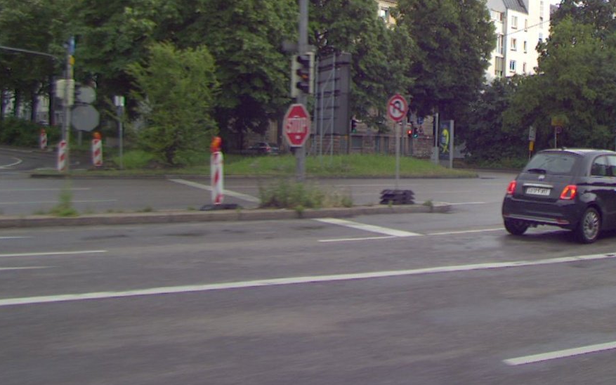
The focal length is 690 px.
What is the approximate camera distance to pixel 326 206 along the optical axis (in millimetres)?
14535

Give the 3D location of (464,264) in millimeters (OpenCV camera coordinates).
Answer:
(1848, 821, 8013)

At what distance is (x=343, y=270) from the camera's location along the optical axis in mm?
7696

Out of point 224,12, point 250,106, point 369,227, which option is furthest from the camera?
point 250,106

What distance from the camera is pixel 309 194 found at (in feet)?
48.6

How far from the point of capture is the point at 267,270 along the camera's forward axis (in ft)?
24.7

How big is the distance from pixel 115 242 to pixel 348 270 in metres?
3.41

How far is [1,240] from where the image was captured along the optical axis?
9.53 m

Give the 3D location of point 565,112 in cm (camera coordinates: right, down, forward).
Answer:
(1788, -534, 4591)

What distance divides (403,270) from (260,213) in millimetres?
5913

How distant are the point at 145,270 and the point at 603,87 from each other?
43536 millimetres

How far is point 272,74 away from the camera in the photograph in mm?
35734

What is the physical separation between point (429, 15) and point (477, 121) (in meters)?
8.74

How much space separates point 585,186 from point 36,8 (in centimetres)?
5509

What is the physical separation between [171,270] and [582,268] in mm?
4621

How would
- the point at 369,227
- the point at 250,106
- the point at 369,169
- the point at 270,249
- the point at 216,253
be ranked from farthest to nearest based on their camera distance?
1. the point at 250,106
2. the point at 369,169
3. the point at 369,227
4. the point at 270,249
5. the point at 216,253

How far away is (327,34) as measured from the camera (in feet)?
136

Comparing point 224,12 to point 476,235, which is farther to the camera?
point 224,12

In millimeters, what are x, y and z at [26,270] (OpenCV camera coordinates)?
(-2800, 739, 7607)

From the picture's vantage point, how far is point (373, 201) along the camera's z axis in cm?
1522

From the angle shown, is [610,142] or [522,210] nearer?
[522,210]

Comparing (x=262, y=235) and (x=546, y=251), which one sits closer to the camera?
(x=546, y=251)

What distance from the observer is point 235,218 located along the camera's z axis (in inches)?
491
